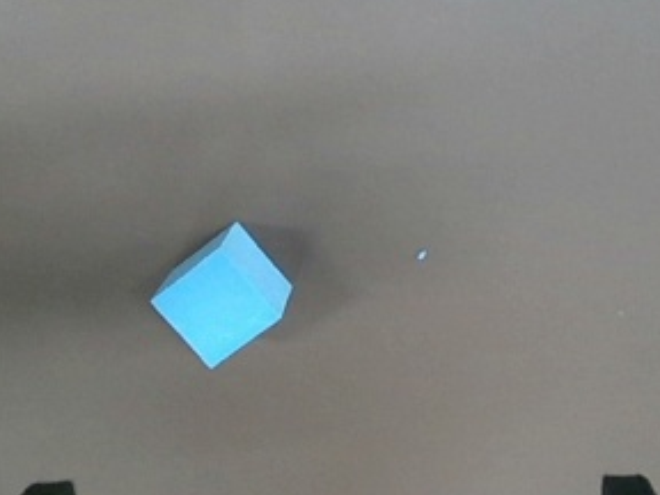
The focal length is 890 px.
The loose blue block is approximately 8 centimetres in width.
From where the picture was taken, the loose blue block is about 56 centimetres away.
